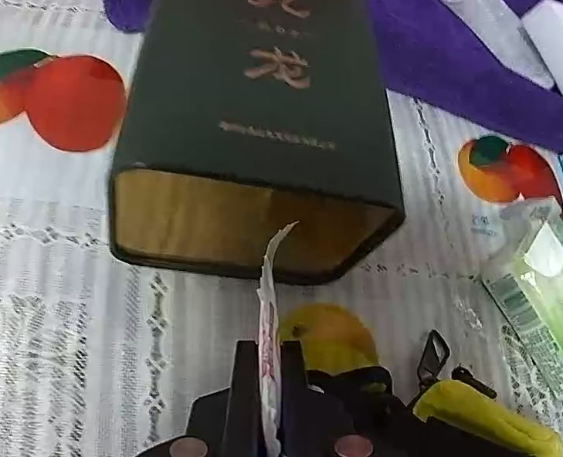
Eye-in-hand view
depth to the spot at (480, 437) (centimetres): 14
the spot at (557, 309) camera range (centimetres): 18
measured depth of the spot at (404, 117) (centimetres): 23
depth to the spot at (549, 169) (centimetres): 26
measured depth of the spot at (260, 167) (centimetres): 11
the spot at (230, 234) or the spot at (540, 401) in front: spot at (230, 234)
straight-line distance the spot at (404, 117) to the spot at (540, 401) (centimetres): 15
